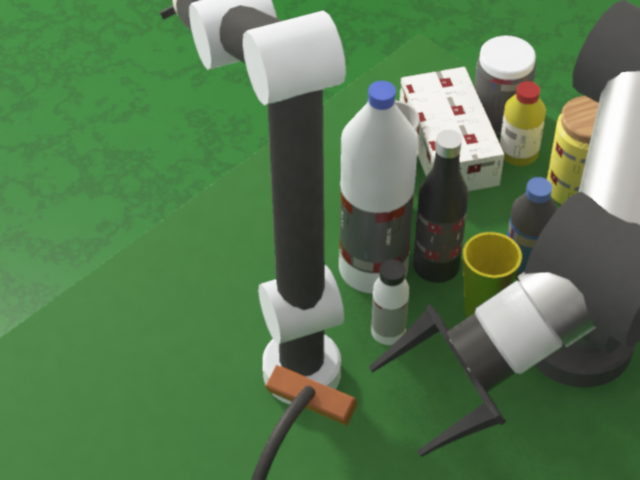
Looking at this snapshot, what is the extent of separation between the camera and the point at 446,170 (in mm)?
1693

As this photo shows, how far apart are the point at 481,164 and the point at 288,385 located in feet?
1.813

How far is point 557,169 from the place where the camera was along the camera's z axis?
1.875 meters

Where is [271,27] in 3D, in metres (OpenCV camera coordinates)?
(-0.045, -0.196, 1.340)

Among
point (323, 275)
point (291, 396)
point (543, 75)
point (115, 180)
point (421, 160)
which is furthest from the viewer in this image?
point (543, 75)

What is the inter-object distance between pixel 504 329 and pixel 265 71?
318mm

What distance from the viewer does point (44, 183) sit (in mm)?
3104

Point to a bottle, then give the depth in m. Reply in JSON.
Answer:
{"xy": [441, 213], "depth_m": 1.730}

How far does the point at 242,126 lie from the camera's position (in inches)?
126.52

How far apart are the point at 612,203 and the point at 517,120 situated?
1.955ft

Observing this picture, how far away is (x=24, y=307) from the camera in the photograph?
2.891 metres

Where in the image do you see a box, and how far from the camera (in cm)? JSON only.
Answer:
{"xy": [459, 113], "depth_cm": 193.8}

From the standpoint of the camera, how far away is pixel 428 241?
177.7 centimetres

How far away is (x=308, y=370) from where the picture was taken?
1.689m

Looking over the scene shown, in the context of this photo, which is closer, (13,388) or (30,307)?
(13,388)

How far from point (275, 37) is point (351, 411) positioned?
386 millimetres

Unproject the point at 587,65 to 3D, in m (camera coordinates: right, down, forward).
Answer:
(0.261, -0.170, 1.418)

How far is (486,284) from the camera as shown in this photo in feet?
5.614

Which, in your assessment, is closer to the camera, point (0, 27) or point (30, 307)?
point (30, 307)
